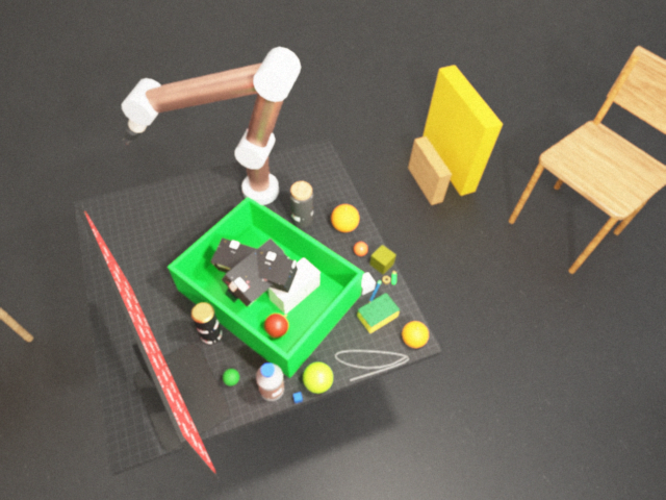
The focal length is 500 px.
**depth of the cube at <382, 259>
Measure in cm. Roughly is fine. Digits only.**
140

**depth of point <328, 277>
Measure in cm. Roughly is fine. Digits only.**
142

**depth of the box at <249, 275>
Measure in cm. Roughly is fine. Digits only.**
124

